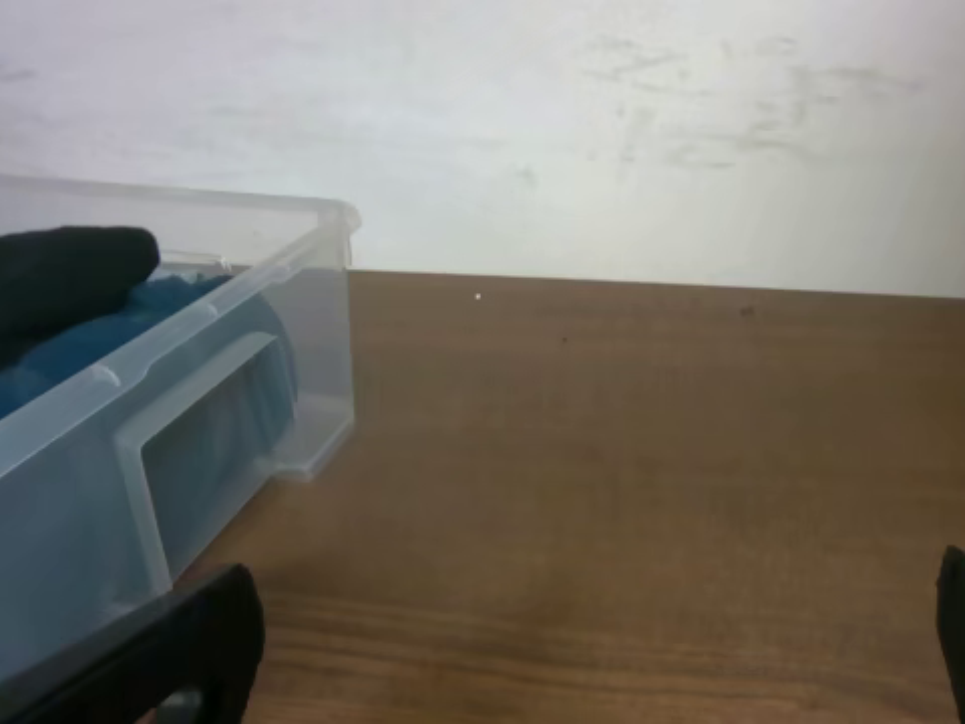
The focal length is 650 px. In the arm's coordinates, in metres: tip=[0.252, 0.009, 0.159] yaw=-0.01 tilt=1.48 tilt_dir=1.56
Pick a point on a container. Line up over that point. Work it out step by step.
Container: at (85, 495)
Where the gripper would land: below the picture
Error right in the picture ≈ -0.165 m
Error up in the picture ≈ 0.104 m
Picture right, in the arm's axes = (cos(yaw), sin(yaw)) = (cos(-0.01), sin(-0.01)) = (1.000, -0.010)
Picture up, in the arm's axes = (-sin(yaw), cos(yaw)) = (0.010, 1.000)
Move = error right × picture right + error up × picture up = -0.165 × (1.000, -0.010) + 0.104 × (0.010, 1.000) = (-0.164, 0.106) m
Target = tip + move = (0.252, 0.009) + (-0.164, 0.106) = (0.088, 0.115) m
Length of the move = √((-0.164)² + 0.106²) = 0.195 m
Lined up already (within 0.02 m)? 0.195 ≥ 0.02, so no
